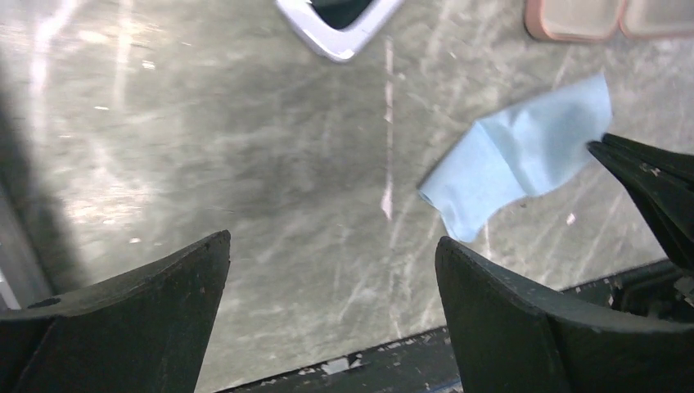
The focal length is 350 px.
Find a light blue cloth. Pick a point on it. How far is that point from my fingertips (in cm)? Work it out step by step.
Where the fingertips would meet: at (331, 240), depth ≈ 14.9 cm
Light blue cloth: at (521, 153), depth ≈ 22.9 cm
Ahead = object depth - fingertip depth = 22.9 - 14.9 = 8.0 cm
Right of the fingertips ≈ 12.1 cm
Down from the fingertips ≈ -4.7 cm
Distance = sqrt(ahead^2 + right^2 + down^2) = sqrt(8.0^2 + 12.1^2 + (-4.7)^2) = 15.2 cm
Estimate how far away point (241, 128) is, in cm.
18.7
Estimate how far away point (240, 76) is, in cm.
17.9
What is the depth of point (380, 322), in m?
0.263
